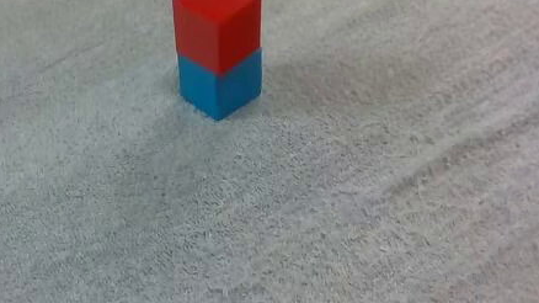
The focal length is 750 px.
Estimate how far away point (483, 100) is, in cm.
48.4
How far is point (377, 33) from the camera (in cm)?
54.4
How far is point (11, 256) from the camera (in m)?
0.431
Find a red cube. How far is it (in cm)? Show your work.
Position in the image: (218, 12)
Edges: (175, 24), (260, 24)
Span in the image = 260 - 175 = 85 px
Real span ≈ 5.2 cm
Depth = focal length * real span / span in the image = 750 * 5.2 / 85 = 45.9 cm
